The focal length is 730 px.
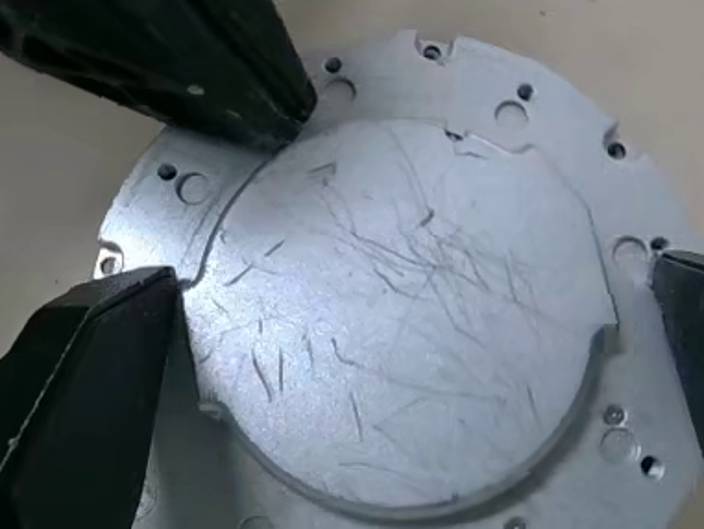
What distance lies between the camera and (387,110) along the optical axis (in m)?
0.109

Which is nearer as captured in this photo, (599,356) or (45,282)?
(599,356)

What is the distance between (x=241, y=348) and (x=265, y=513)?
0.021m

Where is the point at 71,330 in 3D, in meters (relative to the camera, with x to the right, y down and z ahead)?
(-0.028, 0.007, 0.073)

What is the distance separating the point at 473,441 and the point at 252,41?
0.059 metres

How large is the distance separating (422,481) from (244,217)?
1.62 inches

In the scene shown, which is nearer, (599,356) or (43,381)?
(43,381)

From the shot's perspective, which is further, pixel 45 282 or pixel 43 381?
pixel 45 282

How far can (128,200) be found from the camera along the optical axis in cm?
10.4

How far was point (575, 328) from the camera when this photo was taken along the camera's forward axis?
0.314ft

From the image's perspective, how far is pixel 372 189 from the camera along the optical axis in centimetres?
10.0

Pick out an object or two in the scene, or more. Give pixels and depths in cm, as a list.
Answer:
- round silver disc (403, 319): 9.6 cm

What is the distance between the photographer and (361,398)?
9.4 centimetres

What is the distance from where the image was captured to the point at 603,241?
9.9cm

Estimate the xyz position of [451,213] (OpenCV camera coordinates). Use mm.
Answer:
(13, -7, 99)

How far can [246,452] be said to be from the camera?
3.76 inches

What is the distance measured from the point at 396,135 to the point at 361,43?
0.066ft

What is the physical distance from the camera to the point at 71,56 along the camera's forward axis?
0.091m
